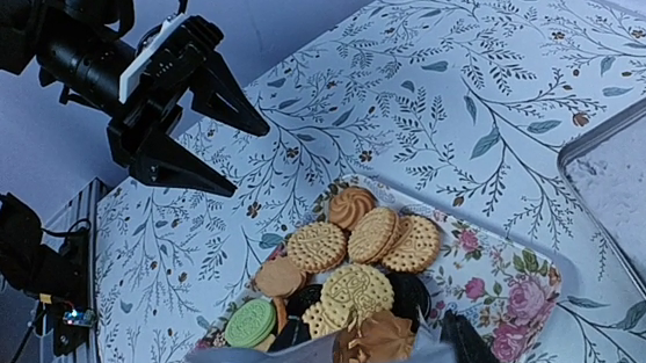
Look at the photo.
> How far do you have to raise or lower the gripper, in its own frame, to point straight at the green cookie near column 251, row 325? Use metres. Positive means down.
0.146
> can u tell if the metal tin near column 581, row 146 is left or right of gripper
right
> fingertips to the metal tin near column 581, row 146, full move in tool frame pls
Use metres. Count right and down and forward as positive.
0.169, 0.047, 0.195
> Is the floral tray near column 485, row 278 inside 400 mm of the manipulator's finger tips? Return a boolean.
True
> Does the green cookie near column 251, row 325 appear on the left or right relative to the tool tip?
left
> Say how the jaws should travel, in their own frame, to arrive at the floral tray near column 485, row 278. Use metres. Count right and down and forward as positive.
0.077, 0.111, 0.123
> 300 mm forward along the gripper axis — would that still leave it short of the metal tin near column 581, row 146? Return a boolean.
False
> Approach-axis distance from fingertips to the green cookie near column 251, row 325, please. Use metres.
0.108
